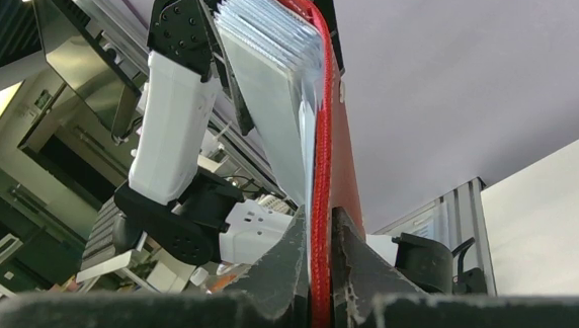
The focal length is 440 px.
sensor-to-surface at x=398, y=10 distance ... 0.624 m
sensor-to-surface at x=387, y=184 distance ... 0.798 m
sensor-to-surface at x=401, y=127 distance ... 0.725 m
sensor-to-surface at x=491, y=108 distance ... 0.662 m
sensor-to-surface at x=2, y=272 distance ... 4.349 m
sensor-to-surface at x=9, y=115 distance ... 4.462 m
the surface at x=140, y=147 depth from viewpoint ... 0.448 m
